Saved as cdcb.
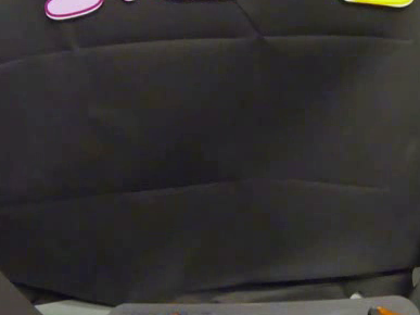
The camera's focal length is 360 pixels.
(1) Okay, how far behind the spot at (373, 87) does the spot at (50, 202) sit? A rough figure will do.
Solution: Around 0.14 m deeper.
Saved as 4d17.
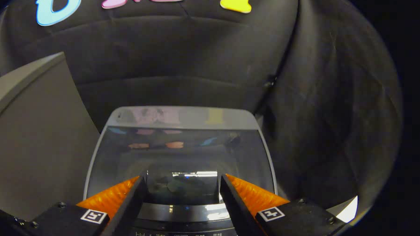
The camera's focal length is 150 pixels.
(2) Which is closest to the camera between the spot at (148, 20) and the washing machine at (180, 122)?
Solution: The washing machine at (180, 122) is the nearer one.
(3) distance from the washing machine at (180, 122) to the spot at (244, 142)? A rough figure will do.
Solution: About 0.15 m apart.
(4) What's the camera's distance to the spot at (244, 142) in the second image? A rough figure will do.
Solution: That's 0.33 m.
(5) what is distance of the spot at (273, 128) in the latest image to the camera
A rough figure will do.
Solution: Its depth is about 0.92 m.
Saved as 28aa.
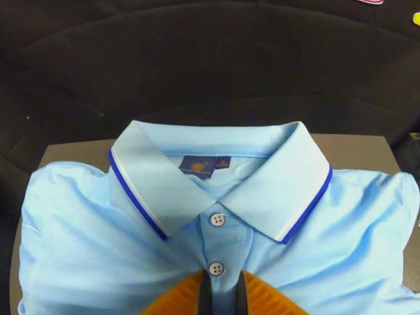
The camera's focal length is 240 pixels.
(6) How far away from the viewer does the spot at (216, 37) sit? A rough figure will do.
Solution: Somewhere near 0.52 m.
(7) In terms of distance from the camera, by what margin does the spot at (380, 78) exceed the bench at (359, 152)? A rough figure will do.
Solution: My estimate is 0.41 m.
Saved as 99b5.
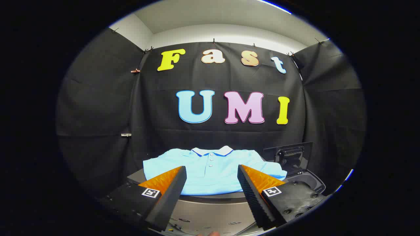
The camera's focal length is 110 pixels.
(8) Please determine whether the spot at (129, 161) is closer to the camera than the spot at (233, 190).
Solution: no
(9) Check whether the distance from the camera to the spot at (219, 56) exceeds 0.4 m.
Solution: yes
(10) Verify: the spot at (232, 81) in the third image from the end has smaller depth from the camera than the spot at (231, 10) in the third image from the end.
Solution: no
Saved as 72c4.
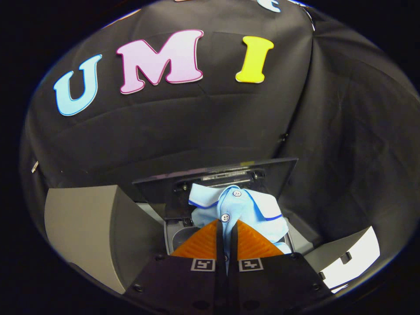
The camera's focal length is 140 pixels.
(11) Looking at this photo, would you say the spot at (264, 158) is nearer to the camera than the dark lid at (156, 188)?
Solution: no
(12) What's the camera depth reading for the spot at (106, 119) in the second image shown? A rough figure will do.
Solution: It's roughly 0.78 m from the lens.
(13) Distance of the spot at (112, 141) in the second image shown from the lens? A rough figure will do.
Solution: The spot at (112, 141) in the second image shown sits about 0.28 m away.
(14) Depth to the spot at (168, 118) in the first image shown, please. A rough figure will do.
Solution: Around 0.66 m.
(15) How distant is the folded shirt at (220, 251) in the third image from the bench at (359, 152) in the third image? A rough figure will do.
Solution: They're about 0.18 m apart.
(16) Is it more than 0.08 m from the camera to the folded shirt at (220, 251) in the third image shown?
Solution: yes
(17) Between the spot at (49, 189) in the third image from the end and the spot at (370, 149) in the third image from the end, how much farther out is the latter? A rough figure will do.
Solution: Estimated 0.04 m.
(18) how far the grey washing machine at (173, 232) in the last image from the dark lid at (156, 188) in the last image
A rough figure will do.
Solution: Approximately 0.21 m.
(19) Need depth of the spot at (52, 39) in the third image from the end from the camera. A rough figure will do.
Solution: Around 0.44 m.
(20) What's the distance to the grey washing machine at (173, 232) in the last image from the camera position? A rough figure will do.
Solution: 0.38 m, roughly.
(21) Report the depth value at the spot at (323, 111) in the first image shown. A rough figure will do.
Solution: Maybe 0.65 m.
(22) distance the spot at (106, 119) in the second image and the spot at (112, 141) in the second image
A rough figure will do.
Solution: About 0.64 m apart.
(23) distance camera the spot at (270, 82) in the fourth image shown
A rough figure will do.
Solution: 0.89 m, roughly.
